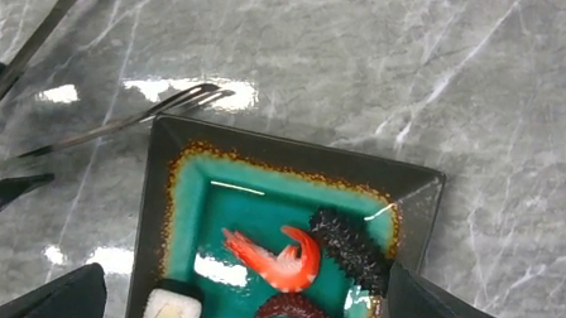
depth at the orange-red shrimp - 36 cm
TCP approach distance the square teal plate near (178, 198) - 17 cm
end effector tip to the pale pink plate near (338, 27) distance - can't see any pale pink plate
